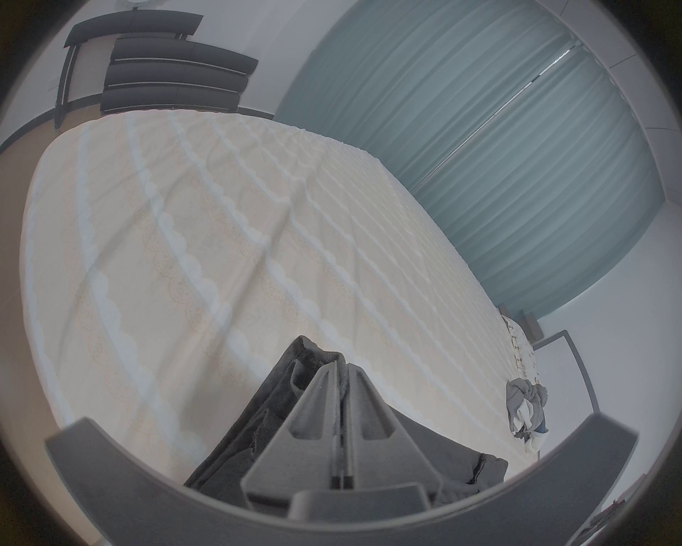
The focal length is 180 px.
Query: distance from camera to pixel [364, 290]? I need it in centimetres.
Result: 26.3 centimetres
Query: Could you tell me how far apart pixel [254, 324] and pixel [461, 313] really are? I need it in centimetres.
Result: 56.6 centimetres
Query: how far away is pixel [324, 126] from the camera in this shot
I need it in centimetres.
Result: 140.1 centimetres
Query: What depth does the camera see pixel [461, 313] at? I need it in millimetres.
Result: 492 millimetres
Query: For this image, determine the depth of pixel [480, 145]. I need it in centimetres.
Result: 92.9 centimetres
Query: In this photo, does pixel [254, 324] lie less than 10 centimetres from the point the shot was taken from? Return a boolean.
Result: false
